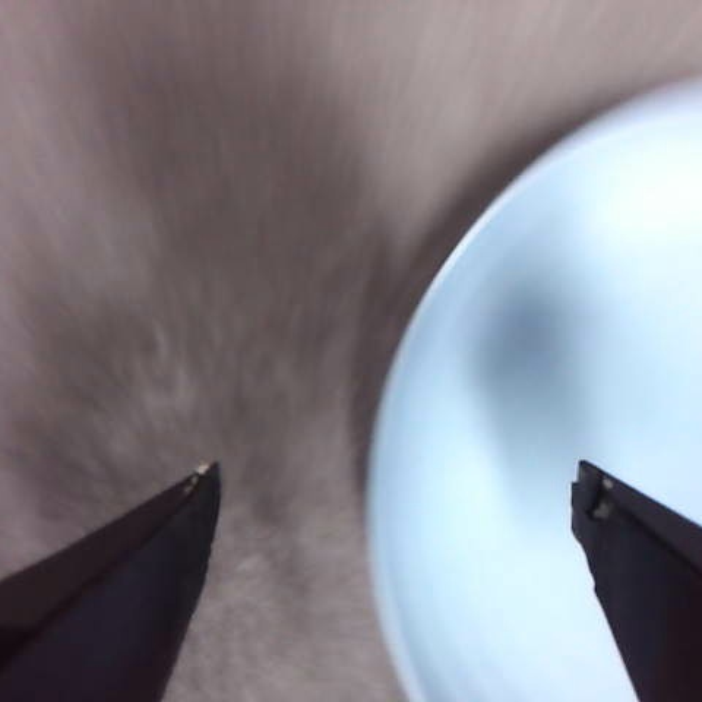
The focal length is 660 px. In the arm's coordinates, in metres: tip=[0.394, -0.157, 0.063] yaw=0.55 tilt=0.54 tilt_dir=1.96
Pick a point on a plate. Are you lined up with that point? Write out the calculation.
Plate: at (650, 397)
Spot straight below the gripper: (383, 482)
Gap right in the picture ~ 0.075 m
Gap up in the picture ~ 0.023 m
Picture right, in the arm's axes = (cos(yaw), sin(yaw)) = (cos(0.55), sin(0.55)) = (0.853, 0.523)
Picture up, in the arm's axes = (-sin(yaw), cos(yaw)) = (-0.523, 0.853)
Move = gap right * picture right + gap up * picture up = 0.075 * (0.853, 0.523) + 0.023 * (-0.523, 0.853) = (0.052, 0.059) m
New position = tip + move = (0.394, -0.157) + (0.052, 0.059) = (0.446, -0.098) m
Distance to move = sqrt(0.052**2 + 0.059**2) = 0.079 m
Lined up (within 0.02 m)? 0.079 >= 0.02, so no
